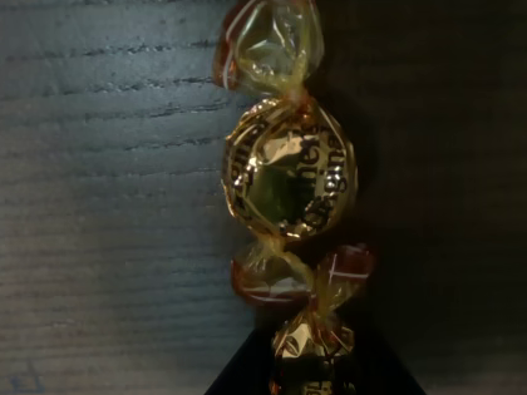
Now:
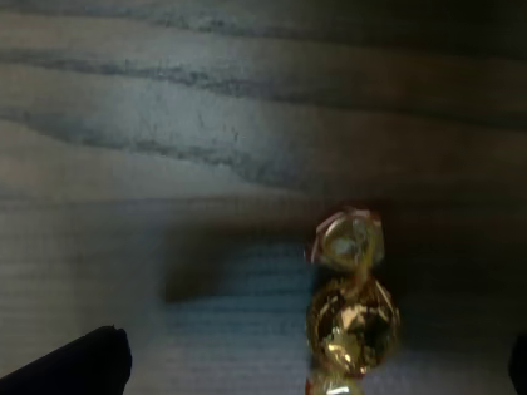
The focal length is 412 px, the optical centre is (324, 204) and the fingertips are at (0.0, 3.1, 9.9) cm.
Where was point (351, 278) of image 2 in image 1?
[280, 98]
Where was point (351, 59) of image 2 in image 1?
out of view
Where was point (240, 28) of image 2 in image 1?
out of view
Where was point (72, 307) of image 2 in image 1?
out of view
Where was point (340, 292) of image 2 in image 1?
[262, 116]
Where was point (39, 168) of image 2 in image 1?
out of view
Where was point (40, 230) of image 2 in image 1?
out of view
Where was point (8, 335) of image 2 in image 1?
out of view
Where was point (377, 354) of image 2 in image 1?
[325, 209]
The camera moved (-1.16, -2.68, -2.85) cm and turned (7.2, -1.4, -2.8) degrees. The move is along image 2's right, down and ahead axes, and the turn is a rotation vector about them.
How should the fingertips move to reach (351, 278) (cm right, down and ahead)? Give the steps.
Match in image 1: (280, 98)
Lens distortion: small
Without the rotation = (280, 98) rotated by (-7.2, 1.4, 2.8) degrees = (295, 150)
Disparity in y = 150 − 278 = -128 px
Pixels from centre = 150 − 204 = -54 px
Depth = (focal length × move down − pixels from centre × move ahead) ÷ disparity = (412 × (-2.68) − (-54) × (-2.85)) ÷ (-128) = (-1104.16 − 153.9) ÷ (-128) = -1258.06 ÷ (-128) = 9.8 cm
Right of the camera = (x − centre x) × depth ÷ focal length = (351 − 324) × 9.8 ÷ 412 = 0.6 cm
Down from the camera = (y − centre y) × depth ÷ focal length = (278 − 204) × 9.8 ÷ 412 = 1.8 cm
Offset = (right, down, depth) − fingertips = (0.6, 1.8, 9.8) − (0.0, 3.1, 9.9) = (0.6, -1.3, -0.1) cm
Between the fingers? maybe
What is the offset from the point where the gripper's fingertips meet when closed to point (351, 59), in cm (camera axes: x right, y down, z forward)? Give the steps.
Match in image 1: out of view, so can't triangulate
Estimated depth ≈ 8.9 cm
Right of the camera = (x − centre x) × depth ÷ focal length = (351 − 324) × 8.9 ÷ 412 = 0.6 cm
Down from the camera = (y − centre y) × depth ÷ focal length = (59 − 204) × 8.9 ÷ 412 = -3.1 cm
Offset = (right, down, depth) − fingertips = (0.6, -3.1, 8.9) − (0.0, 3.1, 9.9) = (0.6, -6.2, -1.0) cm
Between the fingers? no
